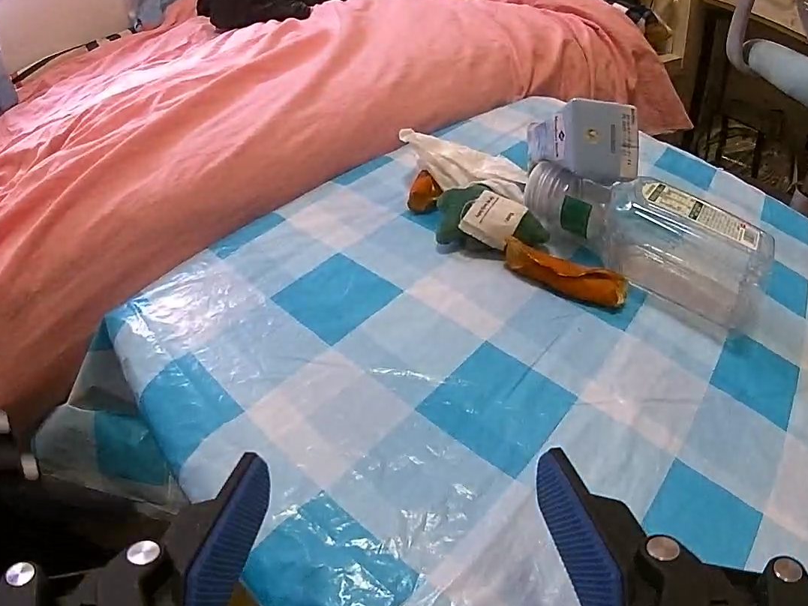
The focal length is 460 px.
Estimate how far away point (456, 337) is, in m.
0.236
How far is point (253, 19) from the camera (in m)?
0.789
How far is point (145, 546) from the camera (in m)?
0.075
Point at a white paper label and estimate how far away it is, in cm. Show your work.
Pixel: (492, 217)
Endpoints: (470, 204), (514, 231)
Size in pixels = sqrt((514 - 470)^2 + (231 - 204)^2) = 52 px
Actual size ≈ 3.1 cm
Distance from the camera = focal length * actual size / size in pixels = 460 * 3.1 / 52 = 27.4 cm
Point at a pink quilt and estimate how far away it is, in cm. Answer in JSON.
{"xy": [146, 149], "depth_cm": 30.9}
